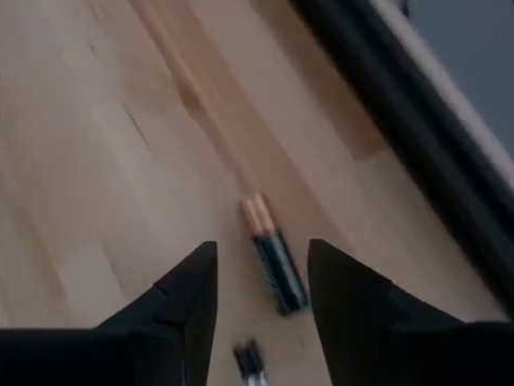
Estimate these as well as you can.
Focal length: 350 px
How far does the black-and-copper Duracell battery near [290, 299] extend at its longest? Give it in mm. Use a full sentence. Measured along its longest side, the black-and-copper Duracell battery near [290, 299] is about 50 mm.
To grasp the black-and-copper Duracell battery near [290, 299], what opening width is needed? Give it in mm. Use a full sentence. The physical width of the black-and-copper Duracell battery near [290, 299] comes out to 12 mm.
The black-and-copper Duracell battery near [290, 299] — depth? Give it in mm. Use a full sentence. Looking through the camera, the black-and-copper Duracell battery near [290, 299] is about 138 mm away.
